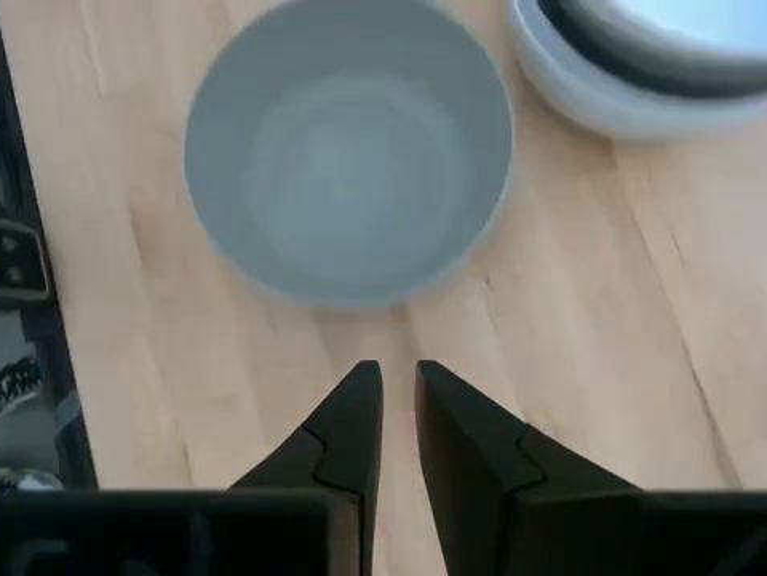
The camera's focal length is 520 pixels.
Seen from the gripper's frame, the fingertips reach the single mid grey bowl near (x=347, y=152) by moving 17 millimetres to the left, 25 millimetres up and 212 millimetres forward.
